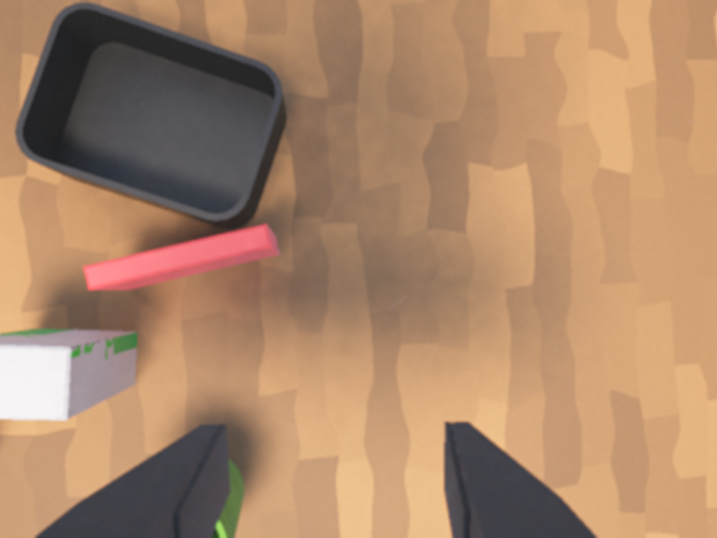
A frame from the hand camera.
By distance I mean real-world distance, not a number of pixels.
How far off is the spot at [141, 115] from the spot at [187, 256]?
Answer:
~2.7 inches
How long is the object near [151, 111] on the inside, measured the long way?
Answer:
~2.7 inches
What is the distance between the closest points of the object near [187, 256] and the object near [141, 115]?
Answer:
~0.2 inches
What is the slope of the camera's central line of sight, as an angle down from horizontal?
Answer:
~86 degrees
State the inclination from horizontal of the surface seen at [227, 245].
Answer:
~1 degree
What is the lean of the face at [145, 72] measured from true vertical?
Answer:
~90 degrees
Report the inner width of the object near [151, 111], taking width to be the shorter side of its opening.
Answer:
~1.9 inches
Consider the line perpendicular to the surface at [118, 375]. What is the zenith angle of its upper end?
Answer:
~90 degrees
